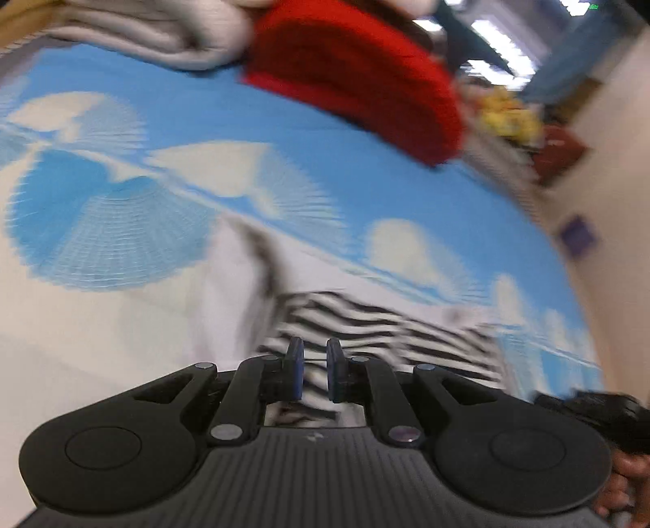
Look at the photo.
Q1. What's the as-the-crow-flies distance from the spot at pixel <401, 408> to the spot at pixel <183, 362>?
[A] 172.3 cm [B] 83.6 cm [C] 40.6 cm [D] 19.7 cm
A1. D

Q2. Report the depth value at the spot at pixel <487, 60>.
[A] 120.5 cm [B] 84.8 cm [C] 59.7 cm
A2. C

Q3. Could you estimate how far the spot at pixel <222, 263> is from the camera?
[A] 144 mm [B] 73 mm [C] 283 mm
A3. C

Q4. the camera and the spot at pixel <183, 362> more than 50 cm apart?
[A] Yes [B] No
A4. B

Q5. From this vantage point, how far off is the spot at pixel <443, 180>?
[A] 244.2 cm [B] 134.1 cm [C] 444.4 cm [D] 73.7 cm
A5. D

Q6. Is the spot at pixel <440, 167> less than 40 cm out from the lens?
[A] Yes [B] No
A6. B

